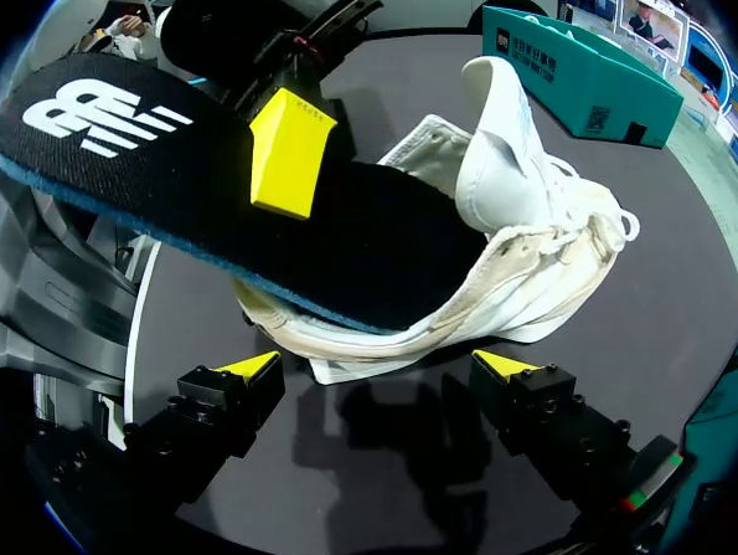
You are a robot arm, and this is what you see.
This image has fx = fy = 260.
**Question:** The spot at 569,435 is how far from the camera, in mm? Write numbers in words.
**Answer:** forty-two millimetres

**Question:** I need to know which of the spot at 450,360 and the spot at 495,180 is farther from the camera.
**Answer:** the spot at 450,360

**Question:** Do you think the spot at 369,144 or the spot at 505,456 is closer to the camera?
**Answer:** the spot at 505,456

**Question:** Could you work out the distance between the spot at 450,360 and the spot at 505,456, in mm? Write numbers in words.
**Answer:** eighty-five millimetres

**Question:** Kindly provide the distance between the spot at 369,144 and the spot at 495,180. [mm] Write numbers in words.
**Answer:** two hundred fifty-eight millimetres

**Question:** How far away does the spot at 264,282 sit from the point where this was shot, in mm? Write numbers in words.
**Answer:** seventy-four millimetres

